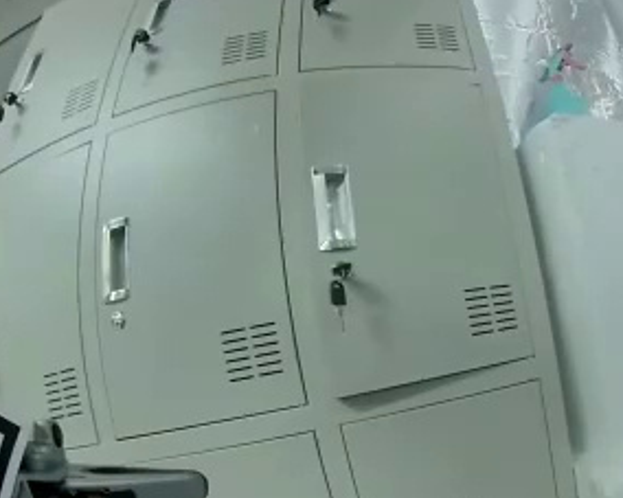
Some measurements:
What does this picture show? A tilted view of a bank of grey metal lockers with recessed silver handles, keys hanging from some of the locks, and one door slightly ajar.
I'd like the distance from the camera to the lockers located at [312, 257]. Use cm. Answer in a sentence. The lockers located at [312, 257] sit about 41.9 cm away.
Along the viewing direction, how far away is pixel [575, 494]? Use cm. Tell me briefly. Roughly 26.3 cm from the viewpoint.
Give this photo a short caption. Grey metal lockers with keys
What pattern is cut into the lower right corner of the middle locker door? It has two columns of short horizontal vent slots.
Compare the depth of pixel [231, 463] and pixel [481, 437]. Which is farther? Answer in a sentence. My answer is pixel [231, 463].
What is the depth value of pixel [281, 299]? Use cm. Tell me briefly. Roughly 41.2 cm.
